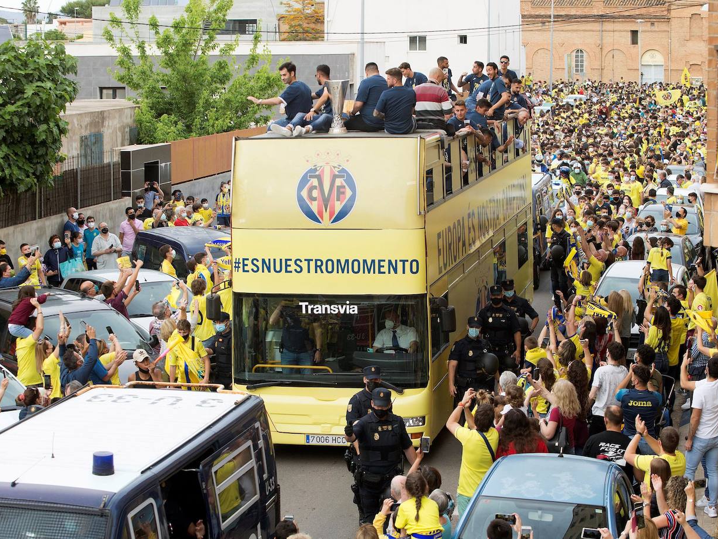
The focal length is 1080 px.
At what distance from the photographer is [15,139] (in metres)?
20.7

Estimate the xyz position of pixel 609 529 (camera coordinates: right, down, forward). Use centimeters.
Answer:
(177, 184, 760)

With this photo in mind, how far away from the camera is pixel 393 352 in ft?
38.9

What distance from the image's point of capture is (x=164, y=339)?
1289 cm

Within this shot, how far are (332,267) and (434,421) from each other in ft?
7.09

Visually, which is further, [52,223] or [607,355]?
[52,223]

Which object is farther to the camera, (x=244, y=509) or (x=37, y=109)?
(x=37, y=109)

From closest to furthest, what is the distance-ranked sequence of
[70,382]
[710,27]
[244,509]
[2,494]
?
[2,494] → [244,509] → [710,27] → [70,382]

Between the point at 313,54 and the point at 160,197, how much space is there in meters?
21.2

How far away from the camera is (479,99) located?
1649 cm

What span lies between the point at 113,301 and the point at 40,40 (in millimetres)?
7635

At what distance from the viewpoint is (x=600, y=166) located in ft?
106

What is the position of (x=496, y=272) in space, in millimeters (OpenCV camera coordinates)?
(2222, 43, 17360)

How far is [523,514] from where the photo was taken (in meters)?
7.72

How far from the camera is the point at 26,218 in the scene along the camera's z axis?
75.8 ft

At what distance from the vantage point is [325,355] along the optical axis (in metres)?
11.9

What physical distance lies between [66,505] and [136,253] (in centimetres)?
1530

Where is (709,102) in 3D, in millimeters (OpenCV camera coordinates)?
(3153, -1500, 9643)

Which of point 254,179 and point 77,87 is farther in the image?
point 77,87

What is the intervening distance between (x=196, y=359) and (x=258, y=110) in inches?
991

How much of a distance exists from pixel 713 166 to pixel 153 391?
5.24m

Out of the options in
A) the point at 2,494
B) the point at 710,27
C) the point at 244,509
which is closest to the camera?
the point at 2,494

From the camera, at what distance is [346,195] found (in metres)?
11.7
